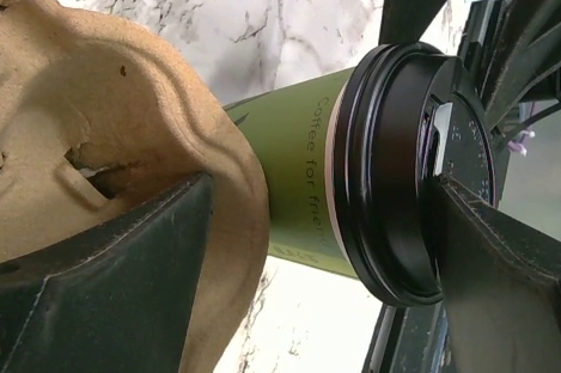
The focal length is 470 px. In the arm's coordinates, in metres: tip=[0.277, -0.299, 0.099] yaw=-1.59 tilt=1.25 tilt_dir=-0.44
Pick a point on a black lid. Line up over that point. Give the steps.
Black lid: at (386, 147)
Going straight down, the gripper lands at: (318, 185)
Gap right in the picture ≈ -0.002 m
Gap up in the picture ≈ 0.010 m
Picture right, in the arm's axes = (cos(yaw), sin(yaw)) = (cos(-1.59), sin(-1.59)) = (-0.019, -1.000)
Picture up, in the arm's axes = (-sin(yaw), cos(yaw)) = (1.000, -0.019)
Move = gap right × picture right + gap up × picture up = -0.002 × (-0.019, -1.000) + 0.010 × (1.000, -0.019) = (0.010, 0.002) m
New position = tip + move = (0.277, -0.299) + (0.010, 0.002) = (0.287, -0.297) m
Length of the move = √(0.010² + 0.002²) = 0.010 m
Lined up before moving (within 0.02 m)? 0.010 < 0.02, so yes
